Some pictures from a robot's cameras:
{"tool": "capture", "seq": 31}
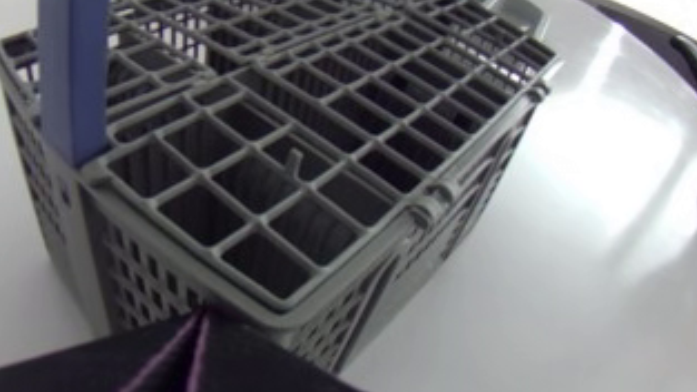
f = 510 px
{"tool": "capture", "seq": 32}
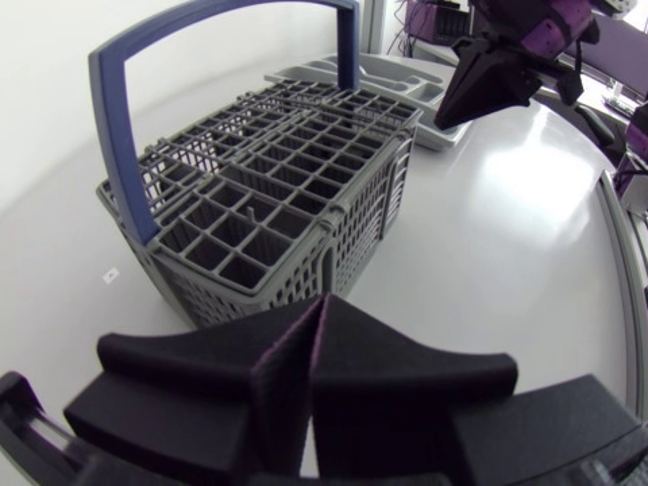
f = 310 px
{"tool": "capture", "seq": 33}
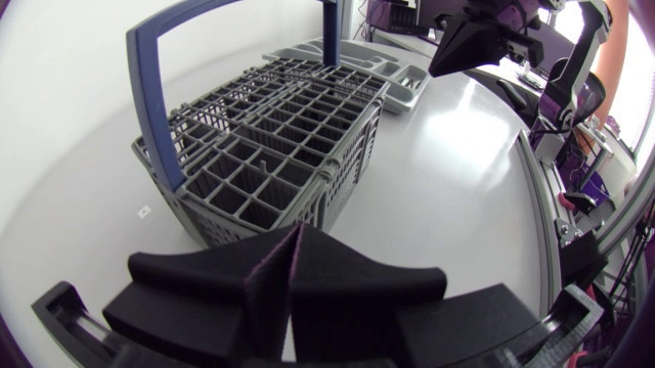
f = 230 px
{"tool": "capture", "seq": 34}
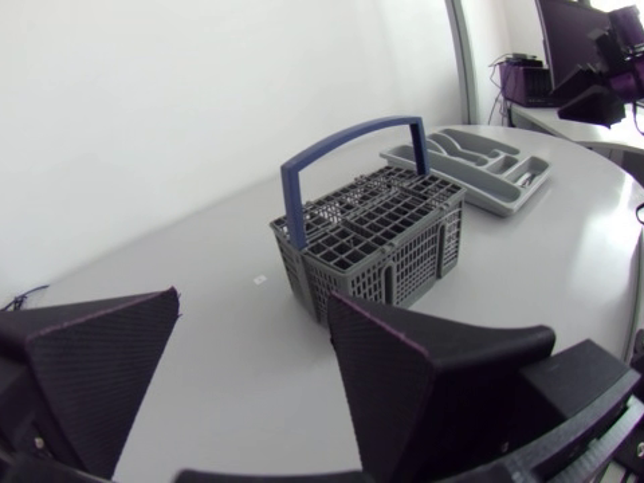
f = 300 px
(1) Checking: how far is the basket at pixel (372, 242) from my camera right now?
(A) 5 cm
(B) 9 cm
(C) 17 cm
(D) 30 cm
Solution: D
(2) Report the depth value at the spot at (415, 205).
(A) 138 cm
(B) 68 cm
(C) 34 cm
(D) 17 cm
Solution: C
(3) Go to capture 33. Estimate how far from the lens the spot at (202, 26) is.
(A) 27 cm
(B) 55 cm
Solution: B
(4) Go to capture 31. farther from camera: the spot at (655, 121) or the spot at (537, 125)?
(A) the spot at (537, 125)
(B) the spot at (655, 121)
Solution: B
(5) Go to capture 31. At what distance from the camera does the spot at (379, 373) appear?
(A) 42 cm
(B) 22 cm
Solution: B
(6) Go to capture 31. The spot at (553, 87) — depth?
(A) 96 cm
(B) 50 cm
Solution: B
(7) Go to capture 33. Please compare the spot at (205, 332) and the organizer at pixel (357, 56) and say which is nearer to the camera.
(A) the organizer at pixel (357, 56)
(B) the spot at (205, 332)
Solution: B
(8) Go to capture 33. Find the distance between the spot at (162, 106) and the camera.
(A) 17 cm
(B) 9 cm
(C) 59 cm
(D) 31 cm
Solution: B
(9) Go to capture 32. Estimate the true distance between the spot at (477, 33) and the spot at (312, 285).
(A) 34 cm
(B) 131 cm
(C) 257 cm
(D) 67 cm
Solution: B
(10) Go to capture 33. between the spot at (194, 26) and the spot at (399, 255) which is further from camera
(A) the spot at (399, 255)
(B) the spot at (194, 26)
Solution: B
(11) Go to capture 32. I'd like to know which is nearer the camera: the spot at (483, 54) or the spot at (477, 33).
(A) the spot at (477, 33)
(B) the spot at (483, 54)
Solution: B
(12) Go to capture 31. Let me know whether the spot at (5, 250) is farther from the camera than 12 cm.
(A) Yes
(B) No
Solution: A
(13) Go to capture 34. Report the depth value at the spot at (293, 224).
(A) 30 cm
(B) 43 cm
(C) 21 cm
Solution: A
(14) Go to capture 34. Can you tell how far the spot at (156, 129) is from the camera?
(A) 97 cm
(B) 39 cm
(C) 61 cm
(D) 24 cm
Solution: C
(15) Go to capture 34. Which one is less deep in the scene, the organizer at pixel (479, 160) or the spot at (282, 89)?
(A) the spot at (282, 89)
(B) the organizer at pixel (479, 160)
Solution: B
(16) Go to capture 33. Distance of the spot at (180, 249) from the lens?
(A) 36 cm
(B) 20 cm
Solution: B
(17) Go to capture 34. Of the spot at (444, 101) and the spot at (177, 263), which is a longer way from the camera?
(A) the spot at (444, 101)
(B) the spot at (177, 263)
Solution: A
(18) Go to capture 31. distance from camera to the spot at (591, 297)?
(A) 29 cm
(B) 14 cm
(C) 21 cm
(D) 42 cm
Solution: A
